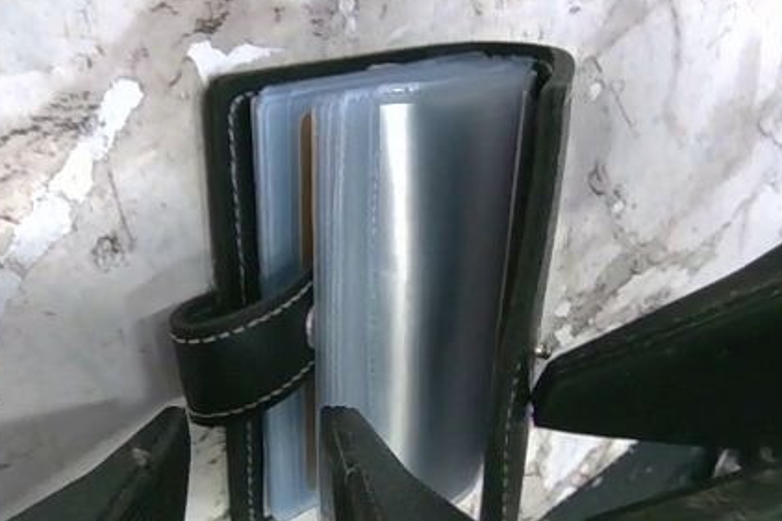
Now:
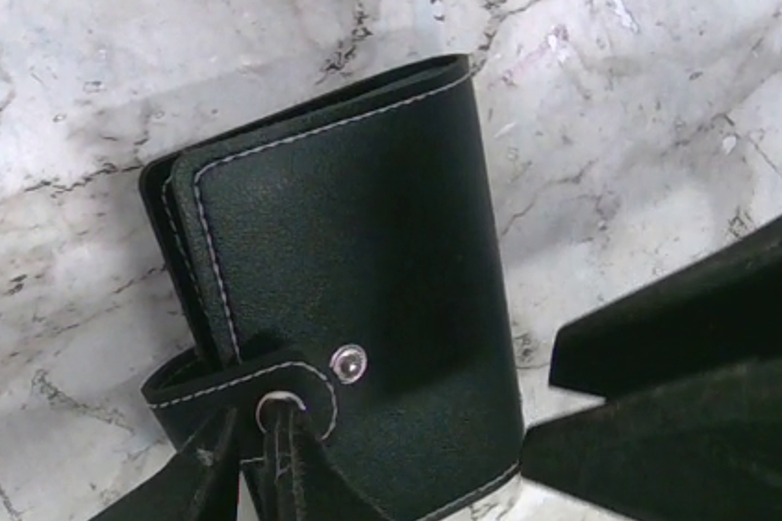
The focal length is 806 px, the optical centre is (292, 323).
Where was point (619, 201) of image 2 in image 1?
hidden
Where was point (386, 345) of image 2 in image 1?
moved
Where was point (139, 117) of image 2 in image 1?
out of view
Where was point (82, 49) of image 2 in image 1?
out of view
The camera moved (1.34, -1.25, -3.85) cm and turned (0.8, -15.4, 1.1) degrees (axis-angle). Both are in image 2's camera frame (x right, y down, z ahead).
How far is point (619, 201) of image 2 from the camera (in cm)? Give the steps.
Same point in image 1: hidden, so can't triangulate
Depth: about 22.3 cm
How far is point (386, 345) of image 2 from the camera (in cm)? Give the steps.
Same point in image 1: it moved, so can't triangulate
Depth: about 17.5 cm
